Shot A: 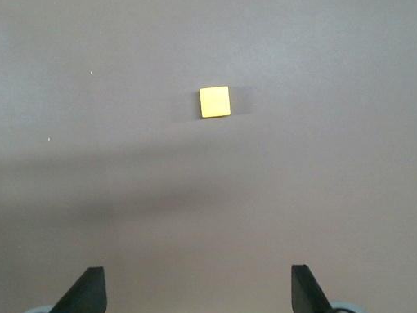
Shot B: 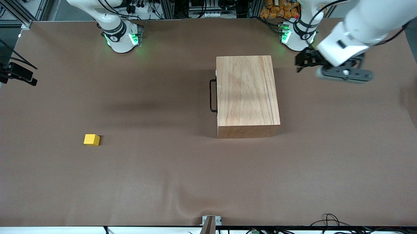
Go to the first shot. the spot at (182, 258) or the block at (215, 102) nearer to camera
The block at (215, 102).
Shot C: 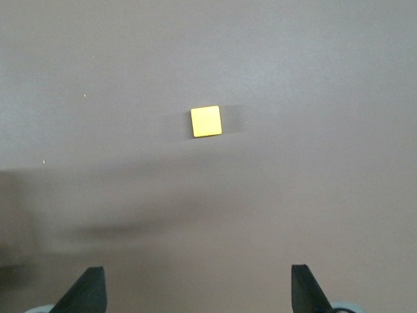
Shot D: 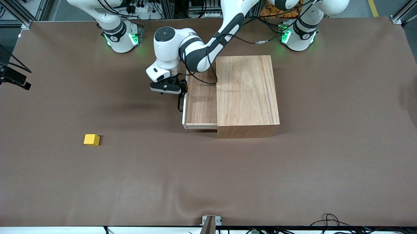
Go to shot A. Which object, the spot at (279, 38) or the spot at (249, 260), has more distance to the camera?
The spot at (249, 260).
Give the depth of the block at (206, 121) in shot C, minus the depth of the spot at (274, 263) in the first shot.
-0.087 m.
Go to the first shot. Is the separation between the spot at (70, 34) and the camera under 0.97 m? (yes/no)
Yes.
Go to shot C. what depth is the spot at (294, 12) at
0.574 m.
